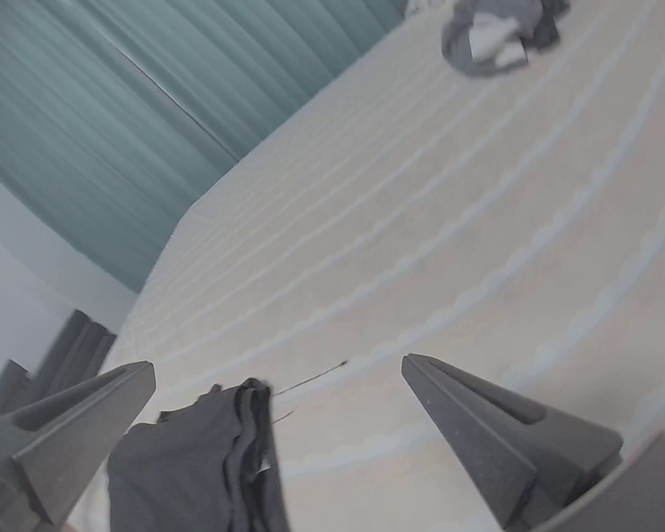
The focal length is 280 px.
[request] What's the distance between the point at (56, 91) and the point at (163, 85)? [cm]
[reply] Close to 81.9 centimetres.
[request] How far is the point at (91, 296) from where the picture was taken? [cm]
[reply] Roughly 174.5 centimetres from the viewpoint.
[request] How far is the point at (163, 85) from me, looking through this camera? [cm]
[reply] Around 118.7 centimetres.
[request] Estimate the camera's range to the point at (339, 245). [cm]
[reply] Depth: 38.0 centimetres.
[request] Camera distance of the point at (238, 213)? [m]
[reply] That's 0.746 metres.
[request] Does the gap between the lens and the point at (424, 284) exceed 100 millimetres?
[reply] yep
